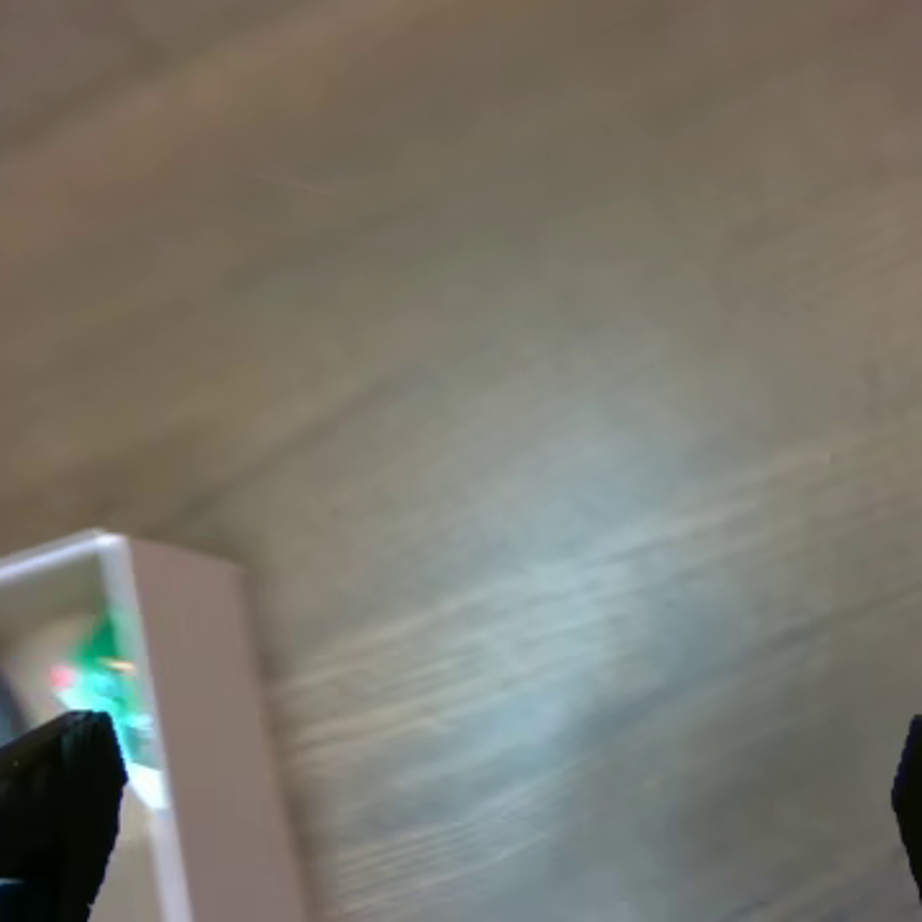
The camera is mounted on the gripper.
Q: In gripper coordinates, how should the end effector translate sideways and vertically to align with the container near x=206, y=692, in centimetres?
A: 12.1cm left and 16.1cm down
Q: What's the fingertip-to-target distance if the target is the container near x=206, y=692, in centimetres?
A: 28.4cm
